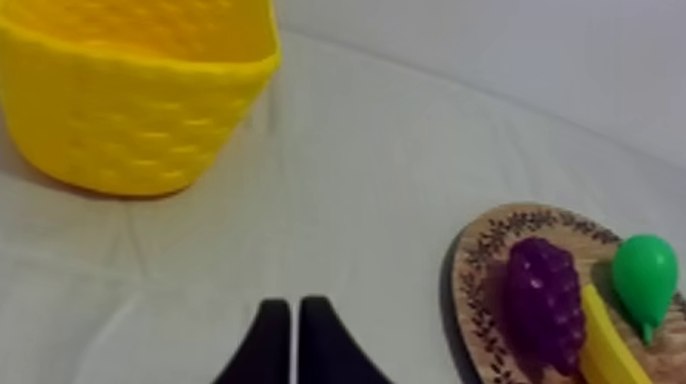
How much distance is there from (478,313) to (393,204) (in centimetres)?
12.7

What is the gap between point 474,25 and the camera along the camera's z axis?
2.274 feet

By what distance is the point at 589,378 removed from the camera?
1.354 feet

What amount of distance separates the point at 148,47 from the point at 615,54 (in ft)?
1.89

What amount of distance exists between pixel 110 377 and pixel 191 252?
0.12m

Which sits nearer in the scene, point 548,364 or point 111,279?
point 111,279

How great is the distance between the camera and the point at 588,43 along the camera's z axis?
0.71 meters

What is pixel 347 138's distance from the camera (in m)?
0.56

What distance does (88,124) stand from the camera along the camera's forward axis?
13.69 inches

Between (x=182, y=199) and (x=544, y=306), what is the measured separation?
273 millimetres

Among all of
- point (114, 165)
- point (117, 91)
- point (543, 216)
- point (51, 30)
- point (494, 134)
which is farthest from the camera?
point (494, 134)

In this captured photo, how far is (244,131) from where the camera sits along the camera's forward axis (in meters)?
0.51

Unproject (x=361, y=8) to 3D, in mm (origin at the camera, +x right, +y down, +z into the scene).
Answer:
(24, -214, 677)

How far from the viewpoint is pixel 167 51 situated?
52.3 cm

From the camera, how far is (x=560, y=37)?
704 mm

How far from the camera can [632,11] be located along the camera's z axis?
2.232ft

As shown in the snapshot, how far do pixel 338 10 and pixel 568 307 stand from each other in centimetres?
43.3

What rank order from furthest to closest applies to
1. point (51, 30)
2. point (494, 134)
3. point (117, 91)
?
point (494, 134), point (51, 30), point (117, 91)

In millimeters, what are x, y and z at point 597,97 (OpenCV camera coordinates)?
(347, -129, 754)

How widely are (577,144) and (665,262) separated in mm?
290

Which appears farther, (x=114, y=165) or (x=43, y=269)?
(x=114, y=165)

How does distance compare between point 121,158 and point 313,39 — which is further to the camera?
point 313,39

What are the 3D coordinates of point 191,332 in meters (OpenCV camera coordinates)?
(-0.089, 0.084, 0.341)
